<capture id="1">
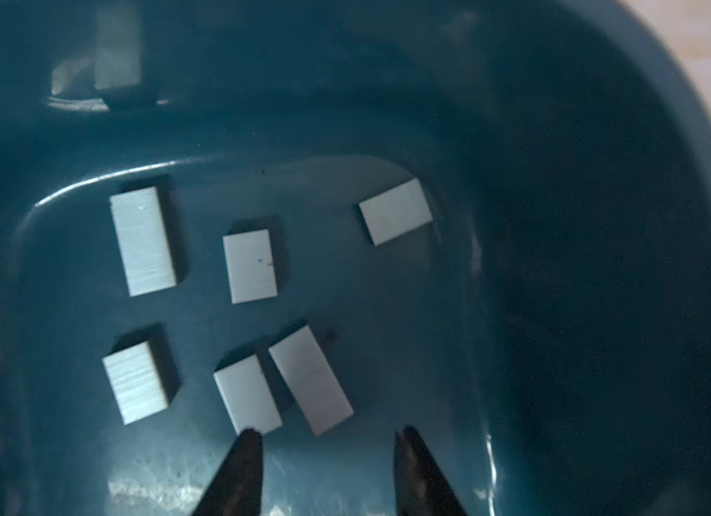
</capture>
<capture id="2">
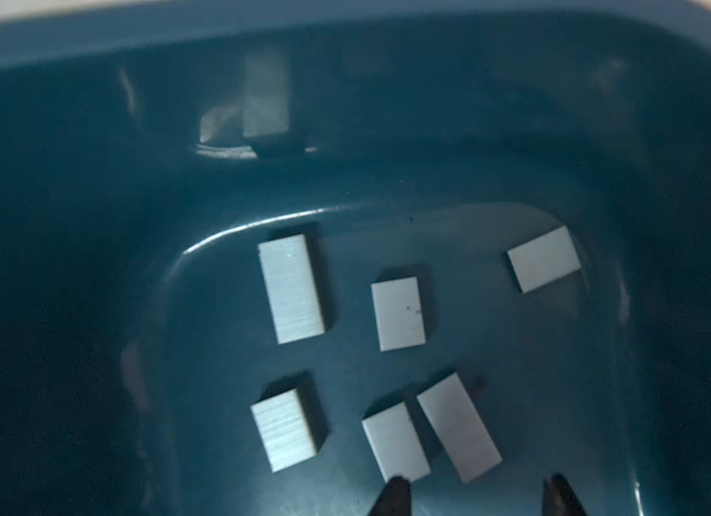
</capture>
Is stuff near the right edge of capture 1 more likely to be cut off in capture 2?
Yes.
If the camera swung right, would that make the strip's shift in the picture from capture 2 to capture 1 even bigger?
Yes.
